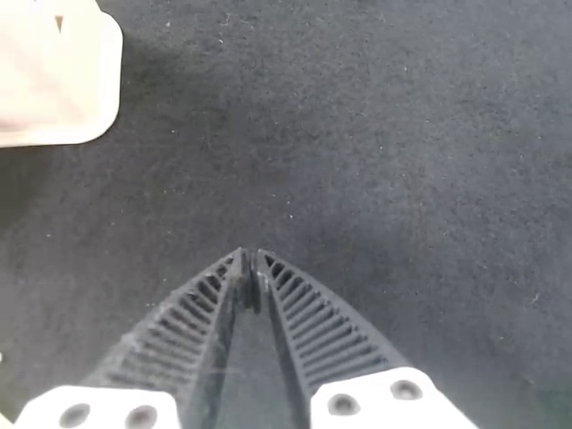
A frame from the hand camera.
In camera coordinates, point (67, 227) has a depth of 0.17 m.
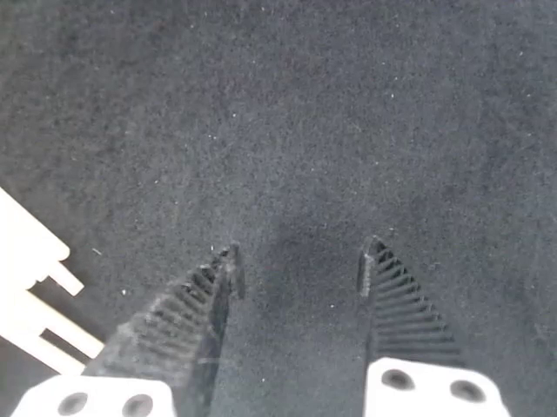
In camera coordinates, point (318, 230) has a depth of 0.15 m.
